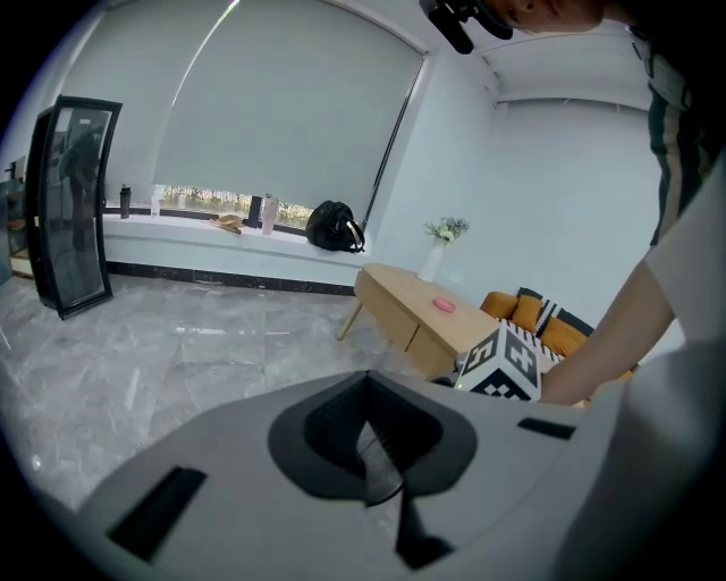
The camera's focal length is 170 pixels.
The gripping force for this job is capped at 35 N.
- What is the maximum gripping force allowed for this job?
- The maximum gripping force allowed is 35 N.
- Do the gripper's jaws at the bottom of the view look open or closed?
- Hard to tell from this view
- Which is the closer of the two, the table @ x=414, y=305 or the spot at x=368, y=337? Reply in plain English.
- The nearer one is the table @ x=414, y=305.
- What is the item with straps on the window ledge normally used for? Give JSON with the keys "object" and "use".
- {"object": "backpack", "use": "carrying personal belongings"}
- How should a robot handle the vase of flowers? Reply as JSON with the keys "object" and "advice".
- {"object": "vase of flowers", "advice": "Grip the vase gently around its body, keep it upright and avoid crushing the flowers."}
